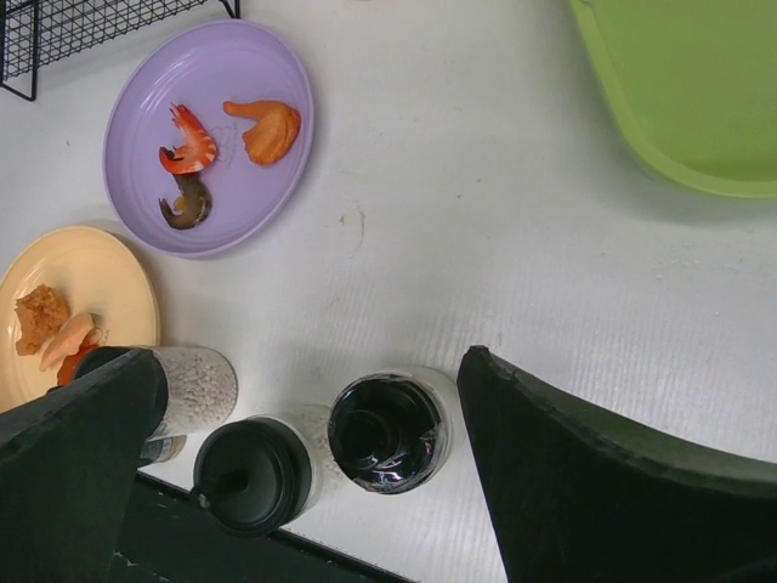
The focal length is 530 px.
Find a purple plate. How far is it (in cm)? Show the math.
Pixel: (226, 61)
Endpoints: (124, 222), (294, 53)
Size in pixels = √((294 - 124)² + (222 - 53)²) = 240 px
Real size ≈ 19.5 cm
Distance = focal length · real size / size in pixels = 530 · 19.5 / 240 = 43.1 cm
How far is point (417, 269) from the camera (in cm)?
36.9
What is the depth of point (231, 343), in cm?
41.7
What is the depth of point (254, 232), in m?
0.392
